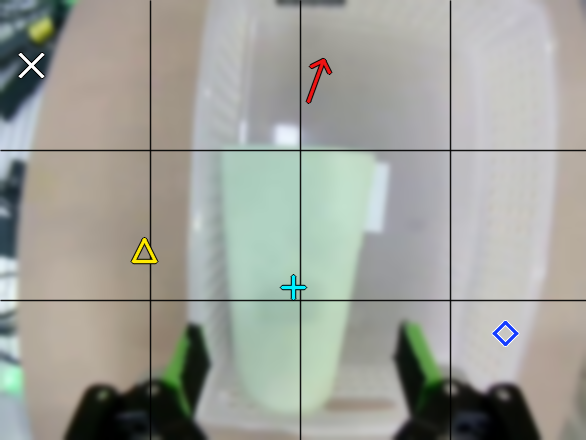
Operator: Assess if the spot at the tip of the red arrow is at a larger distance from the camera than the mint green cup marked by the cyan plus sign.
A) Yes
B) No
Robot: A
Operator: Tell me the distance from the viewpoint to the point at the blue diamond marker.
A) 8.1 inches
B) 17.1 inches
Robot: A
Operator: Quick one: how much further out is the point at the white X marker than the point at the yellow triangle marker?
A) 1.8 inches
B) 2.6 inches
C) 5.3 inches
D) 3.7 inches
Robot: C
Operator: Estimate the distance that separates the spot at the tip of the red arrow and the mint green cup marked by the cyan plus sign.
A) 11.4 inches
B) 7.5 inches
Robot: B
